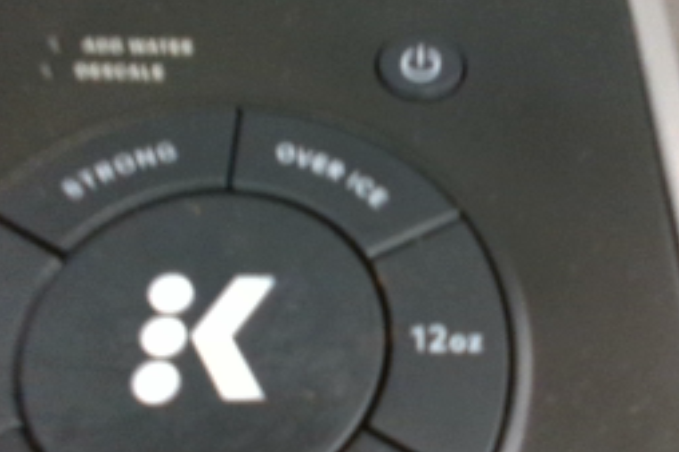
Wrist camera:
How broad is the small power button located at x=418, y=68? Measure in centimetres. 1 centimetre
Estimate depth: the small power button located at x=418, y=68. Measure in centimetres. 11 centimetres
